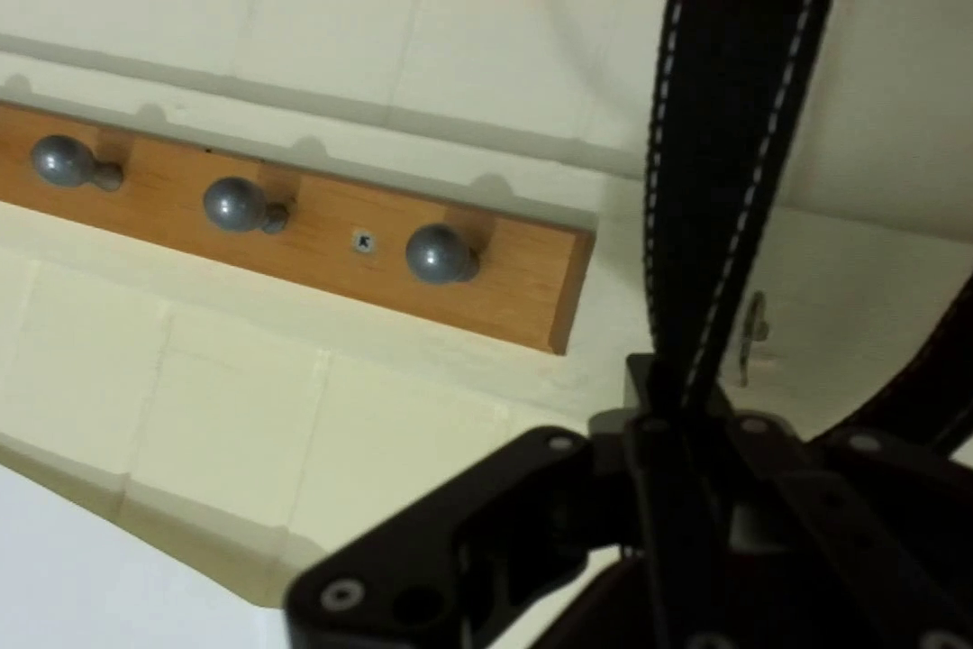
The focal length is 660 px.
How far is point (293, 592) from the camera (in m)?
0.082
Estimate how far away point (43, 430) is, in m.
0.314
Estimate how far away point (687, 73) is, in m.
0.122
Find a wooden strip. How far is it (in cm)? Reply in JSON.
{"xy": [515, 305], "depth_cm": 22.7}
